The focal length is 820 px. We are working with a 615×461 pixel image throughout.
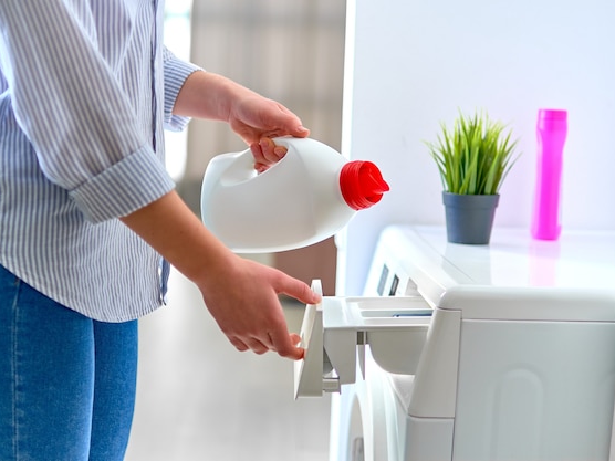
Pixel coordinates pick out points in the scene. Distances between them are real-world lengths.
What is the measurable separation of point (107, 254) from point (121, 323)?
4.3 inches

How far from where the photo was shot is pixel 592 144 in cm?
153

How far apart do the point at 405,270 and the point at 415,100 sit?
49 centimetres

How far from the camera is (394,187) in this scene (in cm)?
154

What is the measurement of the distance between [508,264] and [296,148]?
1.29 feet

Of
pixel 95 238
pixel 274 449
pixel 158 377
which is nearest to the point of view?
pixel 95 238

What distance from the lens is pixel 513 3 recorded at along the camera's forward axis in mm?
1492

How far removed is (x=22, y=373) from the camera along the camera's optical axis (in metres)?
0.72

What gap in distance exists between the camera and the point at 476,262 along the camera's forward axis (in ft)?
3.76

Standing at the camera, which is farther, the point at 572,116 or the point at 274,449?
the point at 274,449

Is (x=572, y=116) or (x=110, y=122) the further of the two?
(x=572, y=116)

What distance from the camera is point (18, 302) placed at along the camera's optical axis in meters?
0.71

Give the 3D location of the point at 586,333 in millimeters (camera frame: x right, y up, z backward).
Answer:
(315, -116, -930)

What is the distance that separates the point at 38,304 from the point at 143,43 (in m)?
0.26

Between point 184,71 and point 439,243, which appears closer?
point 184,71

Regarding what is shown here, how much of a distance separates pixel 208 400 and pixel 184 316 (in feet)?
3.08

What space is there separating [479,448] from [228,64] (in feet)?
10.9

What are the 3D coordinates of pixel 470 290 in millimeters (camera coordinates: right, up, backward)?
(183, -67, -921)

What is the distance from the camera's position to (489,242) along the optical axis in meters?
1.36

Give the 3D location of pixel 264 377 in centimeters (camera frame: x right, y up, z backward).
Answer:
(-15, -53, -298)

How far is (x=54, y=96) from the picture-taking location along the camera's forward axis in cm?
63

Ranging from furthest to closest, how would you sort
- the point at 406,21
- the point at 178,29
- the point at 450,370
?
the point at 178,29 > the point at 406,21 > the point at 450,370

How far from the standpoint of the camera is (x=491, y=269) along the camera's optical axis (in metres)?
1.09
